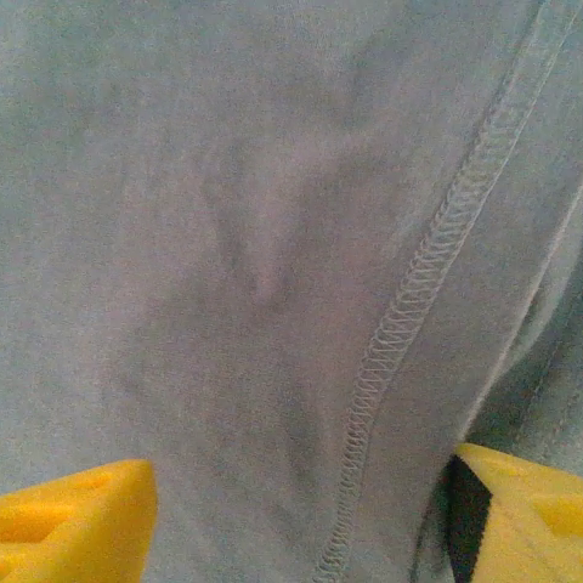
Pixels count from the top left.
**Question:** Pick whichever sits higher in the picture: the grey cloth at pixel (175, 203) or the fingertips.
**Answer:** the grey cloth at pixel (175, 203)

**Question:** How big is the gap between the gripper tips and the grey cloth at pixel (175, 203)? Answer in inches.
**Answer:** 2.8 inches

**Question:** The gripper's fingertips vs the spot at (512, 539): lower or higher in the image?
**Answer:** higher

